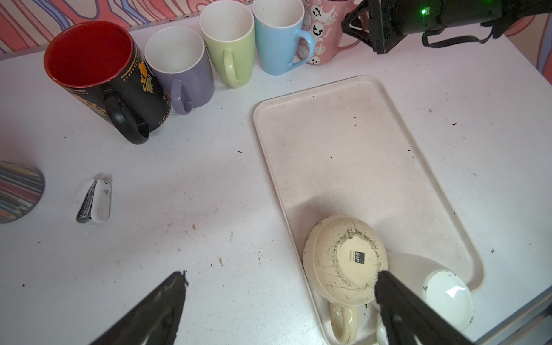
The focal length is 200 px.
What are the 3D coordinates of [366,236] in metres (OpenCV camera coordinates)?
(0.104, 0.068, 0.226)

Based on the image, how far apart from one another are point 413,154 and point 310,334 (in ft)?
1.064

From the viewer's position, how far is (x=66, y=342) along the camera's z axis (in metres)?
0.260

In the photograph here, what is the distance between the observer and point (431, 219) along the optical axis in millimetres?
325

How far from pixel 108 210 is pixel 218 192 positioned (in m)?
0.161

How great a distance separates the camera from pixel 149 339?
0.080m

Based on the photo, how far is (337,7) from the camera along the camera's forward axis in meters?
0.314

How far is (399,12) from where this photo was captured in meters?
0.251

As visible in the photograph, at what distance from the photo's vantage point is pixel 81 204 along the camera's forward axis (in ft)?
0.943

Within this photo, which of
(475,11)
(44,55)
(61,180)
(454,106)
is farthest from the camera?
(454,106)

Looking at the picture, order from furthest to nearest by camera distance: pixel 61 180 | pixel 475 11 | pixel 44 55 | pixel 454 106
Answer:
pixel 454 106 > pixel 61 180 > pixel 44 55 > pixel 475 11

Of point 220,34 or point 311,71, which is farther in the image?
point 311,71

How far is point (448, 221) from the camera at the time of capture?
32.5cm

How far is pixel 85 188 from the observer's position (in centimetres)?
29.7

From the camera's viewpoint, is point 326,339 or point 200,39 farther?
point 200,39

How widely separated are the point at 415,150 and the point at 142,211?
470 millimetres

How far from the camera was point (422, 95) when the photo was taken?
405 millimetres

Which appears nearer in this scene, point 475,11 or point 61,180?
point 475,11

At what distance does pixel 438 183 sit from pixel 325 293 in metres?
0.270

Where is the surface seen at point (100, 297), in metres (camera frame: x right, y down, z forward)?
(-0.235, 0.157, 0.276)

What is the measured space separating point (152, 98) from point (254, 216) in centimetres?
23.2

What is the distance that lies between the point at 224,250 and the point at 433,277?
257mm

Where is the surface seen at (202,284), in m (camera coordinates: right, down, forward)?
(-0.103, 0.147, 0.286)
